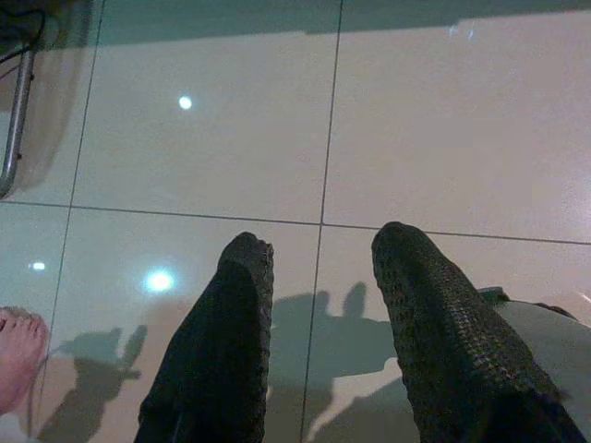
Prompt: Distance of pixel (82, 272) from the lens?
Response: about 78.6 cm

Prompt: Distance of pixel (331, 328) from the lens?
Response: about 65.0 cm

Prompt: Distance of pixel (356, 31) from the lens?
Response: about 68.9 cm

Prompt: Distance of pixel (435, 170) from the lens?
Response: about 62.9 cm

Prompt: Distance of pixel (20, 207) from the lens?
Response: about 84.1 cm

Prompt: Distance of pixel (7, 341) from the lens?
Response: about 72.0 cm

